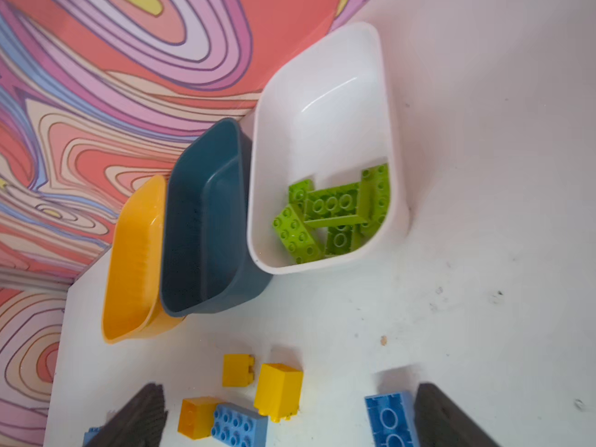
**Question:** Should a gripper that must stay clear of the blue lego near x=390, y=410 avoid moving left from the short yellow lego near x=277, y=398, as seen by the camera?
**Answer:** No

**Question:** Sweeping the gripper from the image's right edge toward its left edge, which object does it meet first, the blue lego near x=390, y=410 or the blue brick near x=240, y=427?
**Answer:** The blue lego

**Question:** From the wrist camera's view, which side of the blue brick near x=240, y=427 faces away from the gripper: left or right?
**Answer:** Left

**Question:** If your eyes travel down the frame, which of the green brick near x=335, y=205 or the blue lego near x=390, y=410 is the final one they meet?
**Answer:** The blue lego

